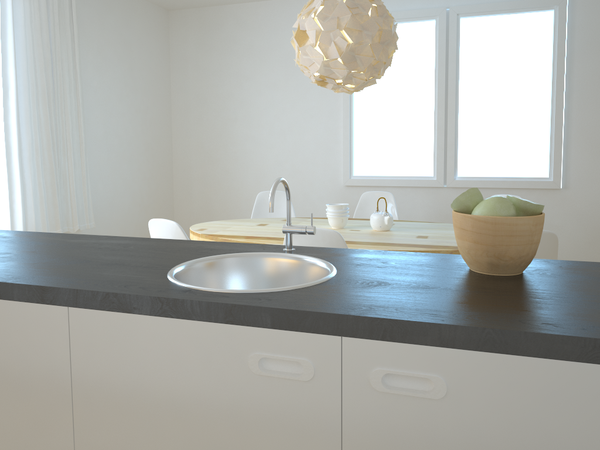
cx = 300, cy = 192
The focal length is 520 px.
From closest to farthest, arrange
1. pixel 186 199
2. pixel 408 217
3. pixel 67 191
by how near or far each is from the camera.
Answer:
pixel 67 191 < pixel 408 217 < pixel 186 199

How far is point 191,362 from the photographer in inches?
40.3

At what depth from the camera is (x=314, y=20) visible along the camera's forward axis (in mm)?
2902

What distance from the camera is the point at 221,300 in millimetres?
1008

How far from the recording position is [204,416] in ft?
3.36

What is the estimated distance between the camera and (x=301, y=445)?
963mm

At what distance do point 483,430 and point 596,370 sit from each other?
20 centimetres

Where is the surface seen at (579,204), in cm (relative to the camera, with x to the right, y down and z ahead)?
(236, 10, 437)

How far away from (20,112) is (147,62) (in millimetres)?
1699

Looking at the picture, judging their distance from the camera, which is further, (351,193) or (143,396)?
(351,193)

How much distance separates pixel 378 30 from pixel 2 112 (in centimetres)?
265

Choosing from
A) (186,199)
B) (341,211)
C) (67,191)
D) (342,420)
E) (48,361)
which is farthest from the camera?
(186,199)

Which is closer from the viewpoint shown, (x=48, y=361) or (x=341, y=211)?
(x=48, y=361)

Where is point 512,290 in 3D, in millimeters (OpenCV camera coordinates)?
(437, 201, 1064)

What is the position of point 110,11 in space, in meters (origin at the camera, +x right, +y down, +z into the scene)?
(-1.67, -1.59, 4.56)

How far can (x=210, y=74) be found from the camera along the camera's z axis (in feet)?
17.5

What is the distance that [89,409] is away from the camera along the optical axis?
3.65 ft

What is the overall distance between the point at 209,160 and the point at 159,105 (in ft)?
2.46

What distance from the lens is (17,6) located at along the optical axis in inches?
141

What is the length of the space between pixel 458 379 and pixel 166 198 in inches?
193

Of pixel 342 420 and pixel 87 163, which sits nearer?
pixel 342 420

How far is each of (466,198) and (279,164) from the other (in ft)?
13.2

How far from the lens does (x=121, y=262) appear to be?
135cm
